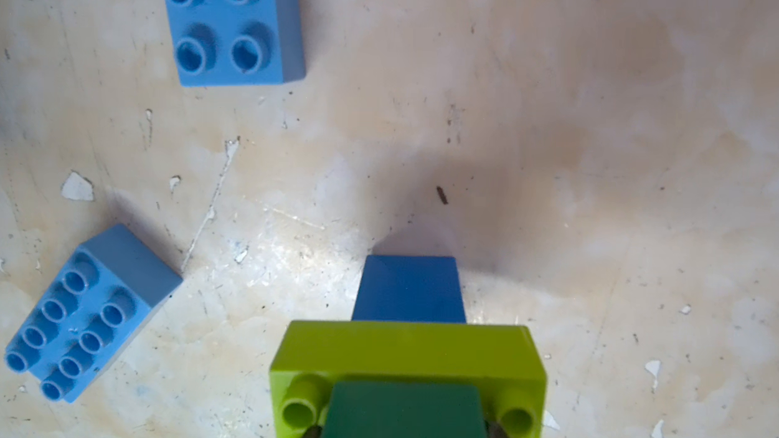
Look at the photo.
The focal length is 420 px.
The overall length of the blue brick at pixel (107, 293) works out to seven centimetres.
